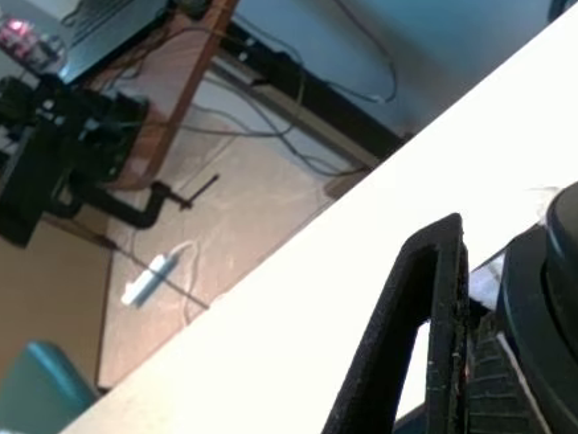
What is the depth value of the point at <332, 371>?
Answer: 52.5 centimeters
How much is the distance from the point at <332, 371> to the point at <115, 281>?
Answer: 280.1 centimeters
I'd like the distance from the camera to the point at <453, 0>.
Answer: 183.6 centimeters
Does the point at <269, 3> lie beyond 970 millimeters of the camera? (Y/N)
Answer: Y
